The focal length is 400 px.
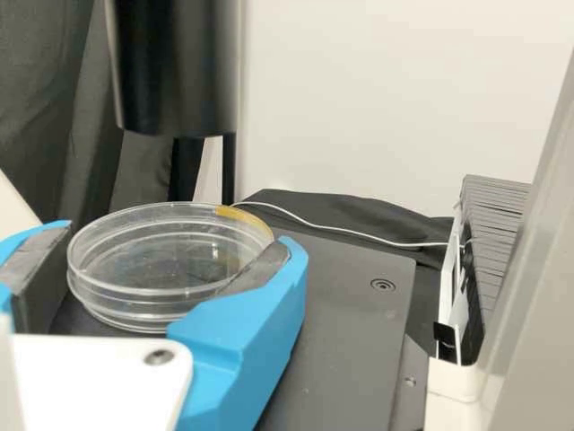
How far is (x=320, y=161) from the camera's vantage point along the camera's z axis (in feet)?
2.66

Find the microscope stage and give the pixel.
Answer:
[345, 310]

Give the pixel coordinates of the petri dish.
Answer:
(166, 264)

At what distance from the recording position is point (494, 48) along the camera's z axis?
63.0cm

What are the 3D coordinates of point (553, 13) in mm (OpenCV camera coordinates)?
(389, -292, 586)

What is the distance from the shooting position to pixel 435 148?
71.5cm

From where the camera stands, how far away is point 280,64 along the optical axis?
2.497 ft

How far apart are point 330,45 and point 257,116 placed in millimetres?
199

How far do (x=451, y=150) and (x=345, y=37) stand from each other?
0.879 ft

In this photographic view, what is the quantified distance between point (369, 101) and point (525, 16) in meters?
0.26

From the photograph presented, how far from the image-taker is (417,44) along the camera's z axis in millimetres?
665

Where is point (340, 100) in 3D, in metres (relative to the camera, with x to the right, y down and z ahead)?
(0.099, -0.211, 0.746)

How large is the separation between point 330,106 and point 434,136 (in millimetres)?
195

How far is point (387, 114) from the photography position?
0.72 metres

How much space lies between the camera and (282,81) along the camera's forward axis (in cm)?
77.3

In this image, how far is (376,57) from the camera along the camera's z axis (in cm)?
69.6
